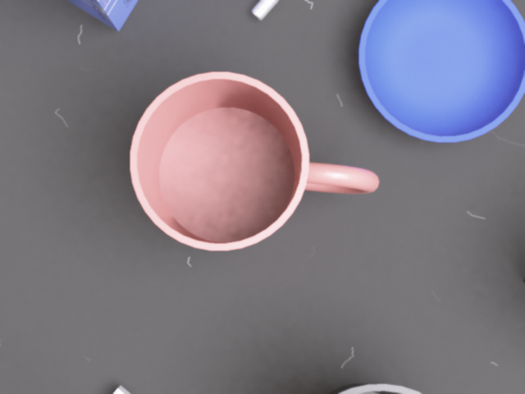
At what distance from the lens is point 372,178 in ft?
1.516

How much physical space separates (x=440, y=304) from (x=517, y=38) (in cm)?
14.9

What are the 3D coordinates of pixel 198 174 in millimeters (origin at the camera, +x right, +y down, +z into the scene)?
(-35, -12, 533)

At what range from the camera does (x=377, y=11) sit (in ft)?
1.694

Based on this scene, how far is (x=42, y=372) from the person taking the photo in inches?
20.94

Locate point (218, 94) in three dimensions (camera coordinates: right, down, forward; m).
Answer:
(-0.022, -0.051, 0.487)

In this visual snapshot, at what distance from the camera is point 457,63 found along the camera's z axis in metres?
0.536

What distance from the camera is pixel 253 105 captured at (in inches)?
19.82

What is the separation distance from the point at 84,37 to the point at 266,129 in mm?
112

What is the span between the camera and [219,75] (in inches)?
17.28

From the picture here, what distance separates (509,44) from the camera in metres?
0.527

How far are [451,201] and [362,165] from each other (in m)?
0.052

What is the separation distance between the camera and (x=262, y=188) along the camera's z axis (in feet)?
1.747

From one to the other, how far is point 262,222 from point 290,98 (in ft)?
0.230
